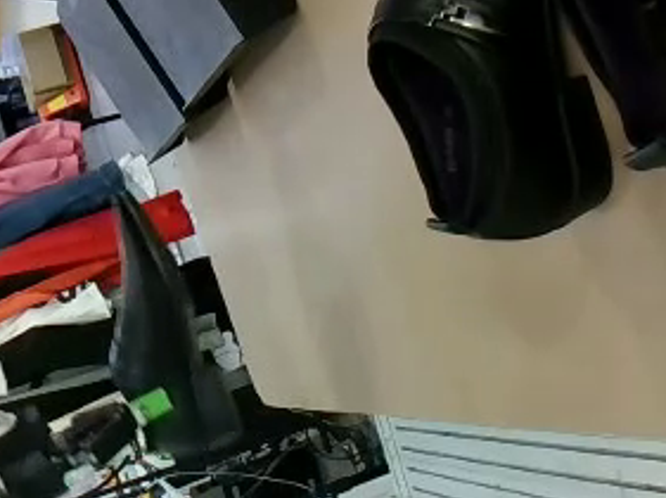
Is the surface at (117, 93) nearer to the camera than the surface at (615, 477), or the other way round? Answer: In this photo, of the surface at (615, 477) and the surface at (117, 93), the one closer to the camera is the surface at (615, 477).
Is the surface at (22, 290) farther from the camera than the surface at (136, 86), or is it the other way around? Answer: Ranking the surface at (22, 290) and the surface at (136, 86) by depth, the farther comes out as the surface at (22, 290).
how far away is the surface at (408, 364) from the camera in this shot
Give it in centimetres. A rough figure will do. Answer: The distance from the camera to the surface at (408, 364) comes out to 76 centimeters.
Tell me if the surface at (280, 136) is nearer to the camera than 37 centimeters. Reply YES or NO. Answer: NO
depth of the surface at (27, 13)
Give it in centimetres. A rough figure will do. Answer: The distance from the camera to the surface at (27, 13) is 383 centimeters.
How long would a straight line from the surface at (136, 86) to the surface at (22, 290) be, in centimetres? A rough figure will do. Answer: The surface at (136, 86) and the surface at (22, 290) are 128 centimeters apart.
